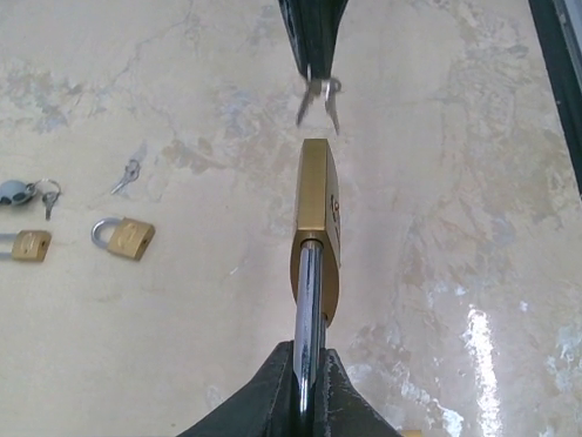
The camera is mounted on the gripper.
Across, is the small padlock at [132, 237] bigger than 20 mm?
Yes
